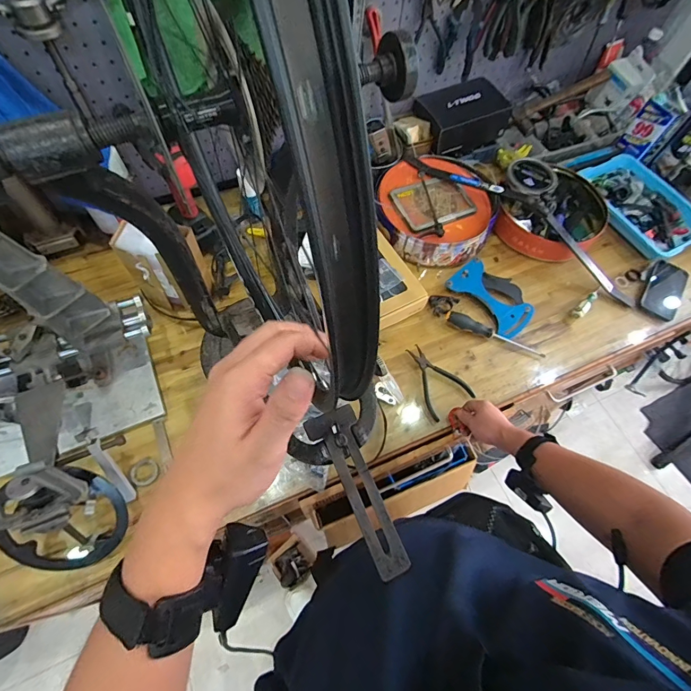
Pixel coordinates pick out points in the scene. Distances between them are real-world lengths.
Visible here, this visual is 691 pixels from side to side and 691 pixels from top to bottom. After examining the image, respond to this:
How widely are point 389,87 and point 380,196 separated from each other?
51.5cm

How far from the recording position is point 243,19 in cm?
67.2

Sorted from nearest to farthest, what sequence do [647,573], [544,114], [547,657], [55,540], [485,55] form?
[547,657], [647,573], [55,540], [485,55], [544,114]

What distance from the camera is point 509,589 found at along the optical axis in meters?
0.275

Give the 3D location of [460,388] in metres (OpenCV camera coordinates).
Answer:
(0.237, 0.089, 0.792)

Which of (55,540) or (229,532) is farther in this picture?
(55,540)

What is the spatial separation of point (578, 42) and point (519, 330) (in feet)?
2.754

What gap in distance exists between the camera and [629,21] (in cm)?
101.9

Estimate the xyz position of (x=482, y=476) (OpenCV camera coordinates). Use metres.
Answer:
(0.495, 0.474, 1.391)

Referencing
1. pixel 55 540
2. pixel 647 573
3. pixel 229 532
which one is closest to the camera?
pixel 229 532

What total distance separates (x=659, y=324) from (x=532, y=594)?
3.055ft

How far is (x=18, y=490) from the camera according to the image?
1.667ft

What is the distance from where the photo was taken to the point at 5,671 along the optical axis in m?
1.203

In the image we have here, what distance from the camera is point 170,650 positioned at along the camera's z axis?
0.754 feet

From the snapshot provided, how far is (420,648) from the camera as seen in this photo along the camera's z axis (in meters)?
0.256

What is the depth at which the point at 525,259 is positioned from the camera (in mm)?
965

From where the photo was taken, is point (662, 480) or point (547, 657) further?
point (662, 480)

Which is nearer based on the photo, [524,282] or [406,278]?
[406,278]

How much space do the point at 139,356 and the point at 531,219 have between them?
971 mm

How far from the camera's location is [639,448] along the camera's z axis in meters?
1.650

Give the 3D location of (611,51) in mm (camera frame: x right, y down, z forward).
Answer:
(753, -831, 1085)

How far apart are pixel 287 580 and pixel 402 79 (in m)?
1.331

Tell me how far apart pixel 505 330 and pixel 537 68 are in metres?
0.771
